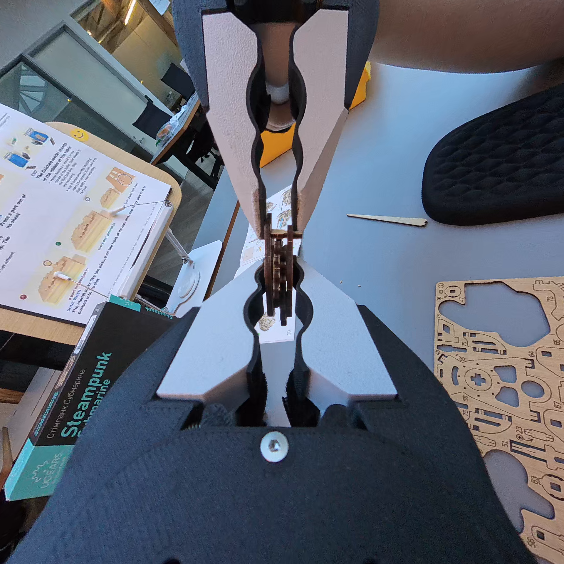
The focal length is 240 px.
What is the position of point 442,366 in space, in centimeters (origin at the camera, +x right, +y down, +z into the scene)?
(12.8, 6.8, 18.9)

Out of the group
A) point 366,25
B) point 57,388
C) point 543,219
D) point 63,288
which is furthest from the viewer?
point 63,288

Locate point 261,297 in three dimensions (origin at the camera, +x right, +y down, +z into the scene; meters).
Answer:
(-0.009, 0.007, 0.107)

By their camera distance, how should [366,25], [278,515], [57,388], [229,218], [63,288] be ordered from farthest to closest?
1. [229,218]
2. [63,288]
3. [57,388]
4. [366,25]
5. [278,515]

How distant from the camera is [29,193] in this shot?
35.4cm

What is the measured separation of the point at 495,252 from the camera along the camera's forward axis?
201mm

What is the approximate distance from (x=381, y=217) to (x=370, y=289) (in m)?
0.094

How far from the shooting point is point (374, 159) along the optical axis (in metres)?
0.342

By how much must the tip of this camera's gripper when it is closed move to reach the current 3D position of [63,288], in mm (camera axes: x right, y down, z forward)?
(-320, 24, 195)

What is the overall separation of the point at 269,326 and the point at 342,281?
12.1 cm

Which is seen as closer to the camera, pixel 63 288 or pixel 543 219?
pixel 543 219

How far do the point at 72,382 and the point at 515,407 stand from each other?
38.8 centimetres

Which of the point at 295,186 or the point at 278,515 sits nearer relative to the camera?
the point at 278,515

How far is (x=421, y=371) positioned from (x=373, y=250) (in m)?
0.229

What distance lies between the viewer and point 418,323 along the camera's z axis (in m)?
0.215

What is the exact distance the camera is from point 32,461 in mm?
220

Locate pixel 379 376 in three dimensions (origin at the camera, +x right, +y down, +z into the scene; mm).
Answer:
(28, 27, 68)

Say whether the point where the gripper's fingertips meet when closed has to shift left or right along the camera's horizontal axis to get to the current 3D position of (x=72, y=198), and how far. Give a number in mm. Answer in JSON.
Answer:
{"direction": "left", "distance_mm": 335}

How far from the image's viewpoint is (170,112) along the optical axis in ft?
14.908

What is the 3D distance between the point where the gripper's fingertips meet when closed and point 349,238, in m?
0.185

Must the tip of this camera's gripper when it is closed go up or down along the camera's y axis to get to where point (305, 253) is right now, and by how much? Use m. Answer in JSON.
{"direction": "up", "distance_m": 0.027}

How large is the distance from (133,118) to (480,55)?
546.2cm

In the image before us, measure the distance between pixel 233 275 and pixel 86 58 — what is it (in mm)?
5593

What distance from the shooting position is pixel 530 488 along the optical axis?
13.9 cm

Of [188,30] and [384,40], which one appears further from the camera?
[384,40]

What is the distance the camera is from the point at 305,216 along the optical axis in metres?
0.122

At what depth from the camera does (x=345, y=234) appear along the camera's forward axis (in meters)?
0.318
